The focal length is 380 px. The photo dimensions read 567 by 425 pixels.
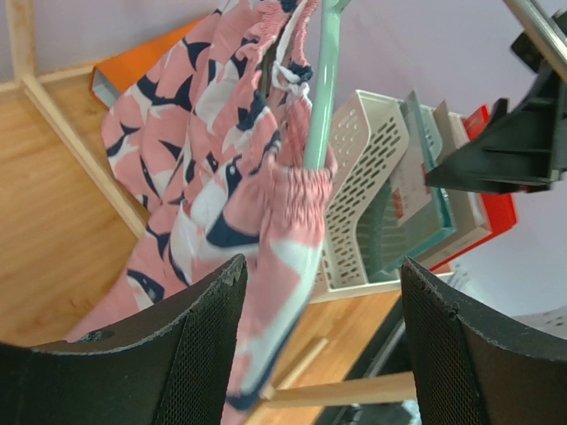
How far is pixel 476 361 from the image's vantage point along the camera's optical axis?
0.229 ft

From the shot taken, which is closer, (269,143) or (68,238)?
(269,143)

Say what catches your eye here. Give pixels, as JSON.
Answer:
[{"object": "shorts", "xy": [207, 160]}]

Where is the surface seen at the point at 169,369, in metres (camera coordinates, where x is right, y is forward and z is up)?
(-0.022, 0.078, -0.031)

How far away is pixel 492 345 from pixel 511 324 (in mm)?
19

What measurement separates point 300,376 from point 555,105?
0.536m

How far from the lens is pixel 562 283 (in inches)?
29.90

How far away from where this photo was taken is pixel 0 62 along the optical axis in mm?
584

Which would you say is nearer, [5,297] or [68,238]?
[5,297]

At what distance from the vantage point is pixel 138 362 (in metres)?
0.066

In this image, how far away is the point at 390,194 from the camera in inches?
24.32

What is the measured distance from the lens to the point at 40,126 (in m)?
0.617

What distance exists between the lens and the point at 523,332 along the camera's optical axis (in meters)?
0.075

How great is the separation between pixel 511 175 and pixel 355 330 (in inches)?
19.86

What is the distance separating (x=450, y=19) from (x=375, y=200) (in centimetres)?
33.5

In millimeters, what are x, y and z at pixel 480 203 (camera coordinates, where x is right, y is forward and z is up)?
(292, 540, 14)

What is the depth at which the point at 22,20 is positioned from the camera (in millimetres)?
511

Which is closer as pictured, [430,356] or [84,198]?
[430,356]
